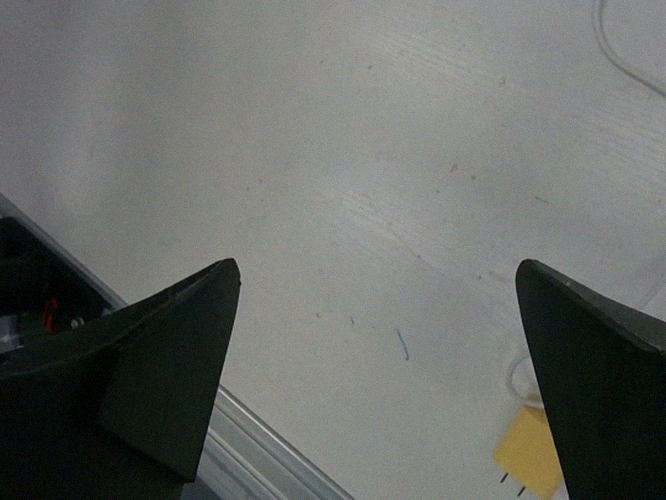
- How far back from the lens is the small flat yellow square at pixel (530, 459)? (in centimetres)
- 29.2 cm
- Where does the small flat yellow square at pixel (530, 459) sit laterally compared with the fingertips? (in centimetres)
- Right: 9.2 cm
